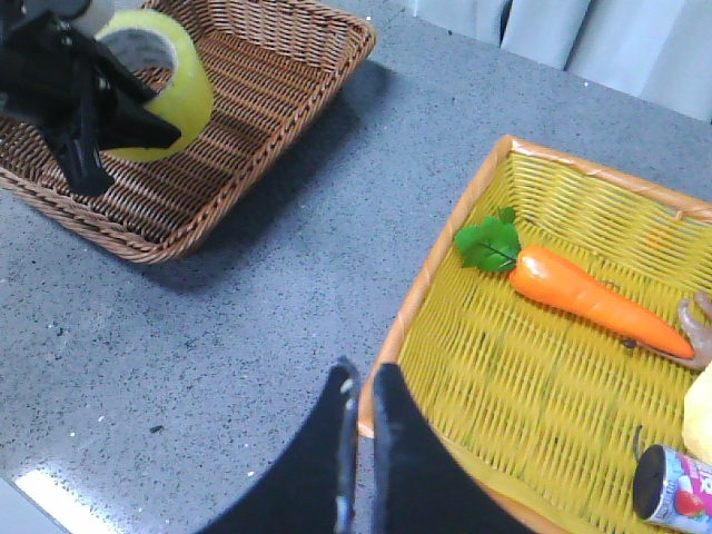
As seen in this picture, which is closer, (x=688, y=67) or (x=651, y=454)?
(x=651, y=454)

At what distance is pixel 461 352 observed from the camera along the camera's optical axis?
1.362ft

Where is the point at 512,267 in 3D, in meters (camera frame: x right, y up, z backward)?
(0.122, -0.010, -0.436)

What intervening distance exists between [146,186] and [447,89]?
0.33 m

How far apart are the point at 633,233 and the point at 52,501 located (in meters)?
0.47

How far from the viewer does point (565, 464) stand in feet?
1.23

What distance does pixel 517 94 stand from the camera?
0.59 metres

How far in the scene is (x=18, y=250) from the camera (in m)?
0.47

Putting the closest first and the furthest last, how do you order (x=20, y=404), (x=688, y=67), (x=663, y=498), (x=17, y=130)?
(x=663, y=498), (x=20, y=404), (x=17, y=130), (x=688, y=67)

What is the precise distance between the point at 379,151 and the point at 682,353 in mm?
312

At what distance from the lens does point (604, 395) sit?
39.9 cm

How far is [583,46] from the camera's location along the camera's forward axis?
598mm

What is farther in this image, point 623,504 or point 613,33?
point 613,33

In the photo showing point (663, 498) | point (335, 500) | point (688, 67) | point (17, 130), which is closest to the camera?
point (335, 500)

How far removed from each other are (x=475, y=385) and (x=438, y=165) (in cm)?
22.7

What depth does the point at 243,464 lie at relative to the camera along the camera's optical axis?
0.38 m

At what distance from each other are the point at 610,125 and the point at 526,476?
37.6 centimetres

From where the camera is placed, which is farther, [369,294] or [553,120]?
[553,120]

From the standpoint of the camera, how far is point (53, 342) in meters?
0.43

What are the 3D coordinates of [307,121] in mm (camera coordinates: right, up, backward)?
(-46, 117, -476)

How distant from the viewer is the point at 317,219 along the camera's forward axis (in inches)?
19.52

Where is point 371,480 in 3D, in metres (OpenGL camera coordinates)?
(0.002, -0.041, -0.100)

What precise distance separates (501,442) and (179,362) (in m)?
0.24
